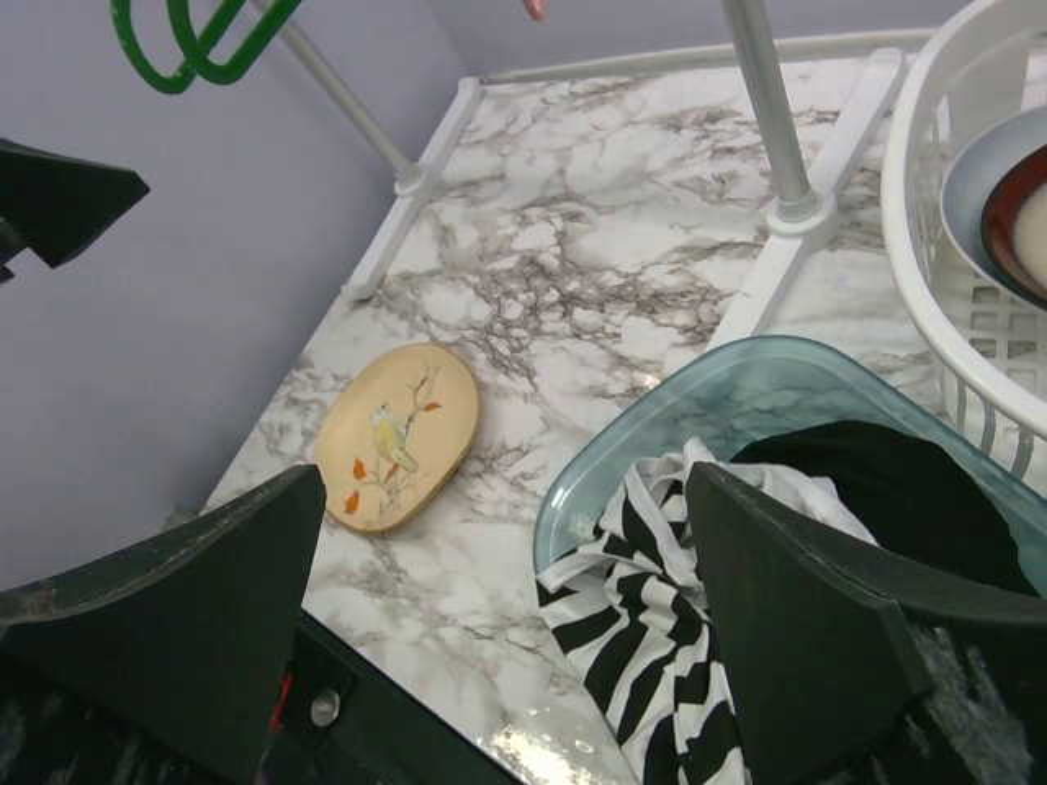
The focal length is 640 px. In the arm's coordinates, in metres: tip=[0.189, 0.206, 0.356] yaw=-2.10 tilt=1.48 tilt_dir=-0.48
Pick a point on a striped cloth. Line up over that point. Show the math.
Striped cloth: pixel (624, 604)
Going straight down, the gripper lands at: (775, 694)
Error right in the image ≈ -0.062 m
Error up in the image ≈ 0.043 m
Image right, in the arm's axes = (cos(yaw), sin(yaw)) = (cos(-2.10), sin(-2.10)) = (-0.505, -0.863)
Image up, in the arm's axes = (-sin(yaw), cos(yaw)) = (0.863, -0.505)
Move = error right × image right + error up × image up = -0.062 × (-0.505, -0.863) + 0.043 × (0.863, -0.505) = (0.068, 0.032) m
New position = tip + move = (0.189, 0.206) + (0.068, 0.032) = (0.257, 0.238) m
Distance to move = √(0.068² + 0.032²) = 0.075 m
Lined up before moving (within 0.02 m)? 0.075 ≥ 0.02, so no
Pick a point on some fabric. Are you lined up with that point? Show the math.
Fabric: pixel (903, 486)
Going straight down, the gripper lands at: (775, 694)
Error right in the image ≈ 0.100 m
Error up in the image ≈ 0.077 m
Image right, in the arm's axes = (cos(yaw), sin(yaw)) = (cos(-2.10), sin(-2.10)) = (-0.505, -0.863)
Image up, in the arm's axes = (-sin(yaw), cos(yaw)) = (0.863, -0.505)
Move = error right × image right + error up × image up = 0.100 × (-0.505, -0.863) + 0.077 × (0.863, -0.505) = (0.016, -0.125) m
New position = tip + move = (0.189, 0.206) + (0.016, -0.125) = (0.205, 0.081) m
Distance to move = √(0.016² + (-0.125)²) = 0.126 m
Lined up (within 0.02 m)? 0.126 ≥ 0.02, so no
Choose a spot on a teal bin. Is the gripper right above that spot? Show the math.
Teal bin: pixel (769, 385)
Going straight down, the gripper lands at: (775, 694)
Error right in the image ≈ 0.047 m
Error up in the image ≈ 0.173 m
Image right, in the arm's axes = (cos(yaw), sin(yaw)) = (cos(-2.10), sin(-2.10)) = (-0.505, -0.863)
Image up, in the arm's axes = (-sin(yaw), cos(yaw)) = (0.863, -0.505)
Move = error right × image right + error up × image up = 0.047 × (-0.505, -0.863) + 0.173 × (0.863, -0.505) = (0.126, -0.128) m
New position = tip + move = (0.189, 0.206) + (0.126, -0.128) = (0.315, 0.078) m
Distance to move = √(0.126² + (-0.128)²) = 0.180 m
Lined up (within 0.02 m)? 0.180 ≥ 0.02, so no
